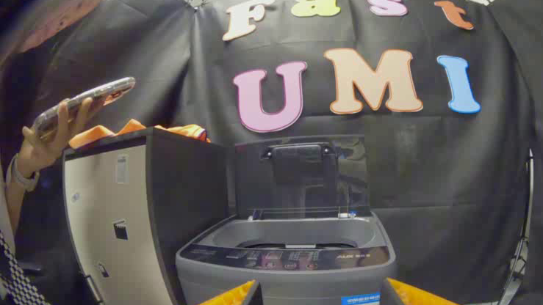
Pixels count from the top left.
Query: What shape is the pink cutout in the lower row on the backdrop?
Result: It is shaped like the letter U.
Query: which is nearer, the cabinet at pixel (137,229) or the grey washing machine at pixel (288,294)
Result: It looks like the grey washing machine is nearer.
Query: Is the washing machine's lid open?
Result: Yes, it is open.
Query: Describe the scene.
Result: A top-loading washing machine with its lid open stands beside a cabinet, in front of a black fabric backdrop. Colorful letters hang on the backdrop, and a hand on the left holds a phone-like device. Two yellow and black gripper tips show at the bottom edge.
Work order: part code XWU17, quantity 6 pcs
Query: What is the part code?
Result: XWU17
Query: Not the pixel distance, the real one: how far is the spot at pixel (443,20) from the grey washing machine at pixel (288,294)?
Result: They're about 47.0 inches apart.
